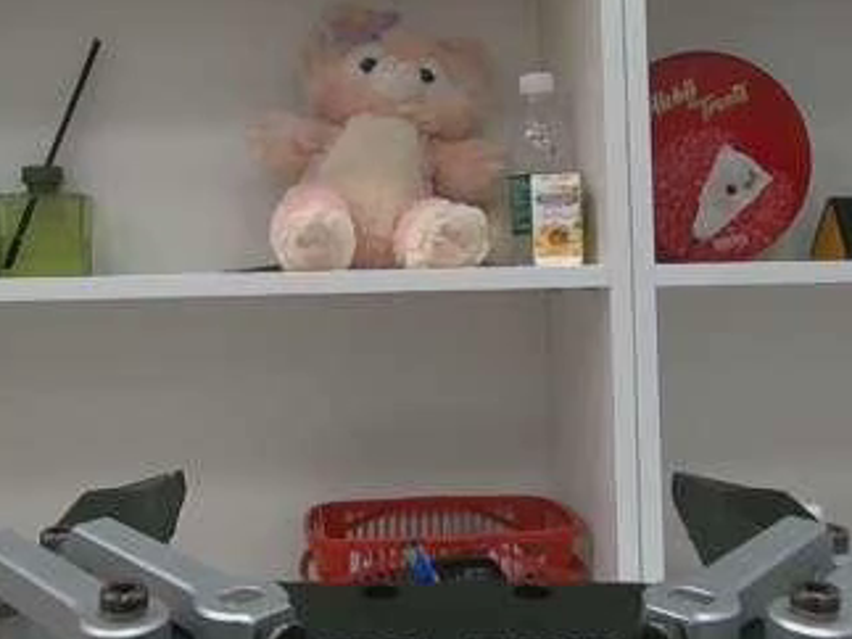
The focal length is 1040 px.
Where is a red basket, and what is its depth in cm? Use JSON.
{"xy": [531, 537], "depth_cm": 84.5}
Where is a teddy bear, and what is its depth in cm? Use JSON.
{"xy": [389, 167], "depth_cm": 91.0}
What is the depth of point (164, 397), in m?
1.00
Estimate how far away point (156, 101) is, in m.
1.01
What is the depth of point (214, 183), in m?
1.01
